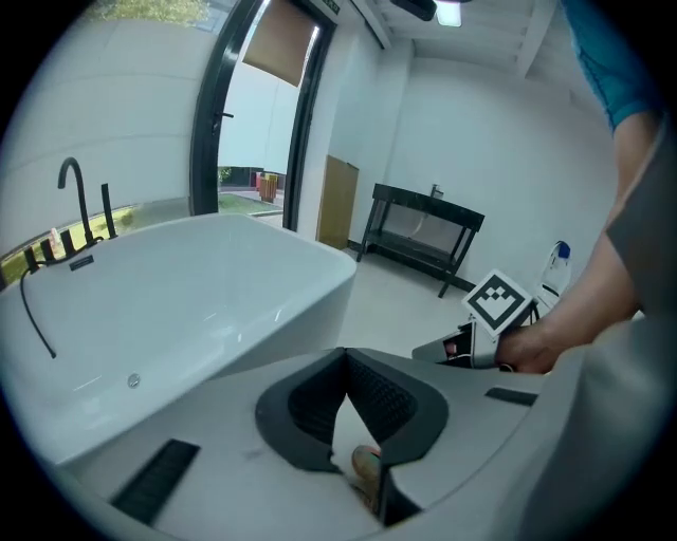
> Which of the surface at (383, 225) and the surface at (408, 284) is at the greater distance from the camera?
the surface at (383, 225)
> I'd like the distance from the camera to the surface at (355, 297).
1.27 m
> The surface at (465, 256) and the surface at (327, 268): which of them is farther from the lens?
the surface at (465, 256)
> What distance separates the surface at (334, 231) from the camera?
1.85 m
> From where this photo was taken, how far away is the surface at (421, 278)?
1.83 m
